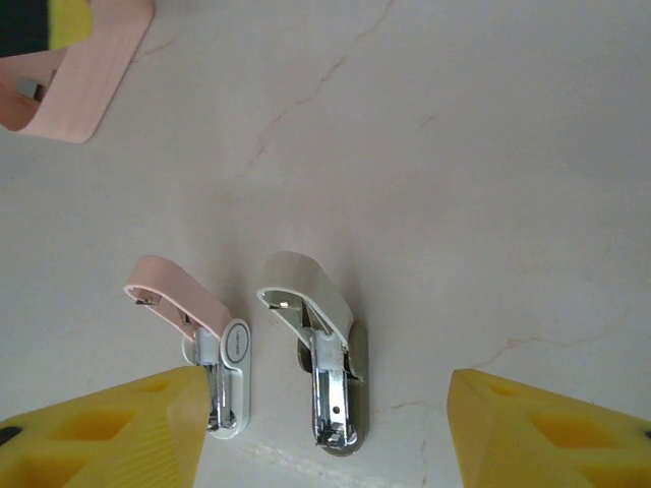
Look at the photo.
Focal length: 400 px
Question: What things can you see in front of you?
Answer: two open staplers, part of a pink object, yellow gripper fingers, a pale marbled surface

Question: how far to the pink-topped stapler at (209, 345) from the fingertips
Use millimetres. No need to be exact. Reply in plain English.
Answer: The pink-topped stapler at (209, 345) sits 130 mm from the gripper's fingertips.

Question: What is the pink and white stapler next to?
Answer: another stapler, a grey one

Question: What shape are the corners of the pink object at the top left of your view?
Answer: rounded

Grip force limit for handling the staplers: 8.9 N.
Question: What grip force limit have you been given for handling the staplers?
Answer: The grip force limit is 8.9 N.

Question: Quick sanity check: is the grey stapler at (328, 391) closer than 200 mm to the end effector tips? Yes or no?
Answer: Yes

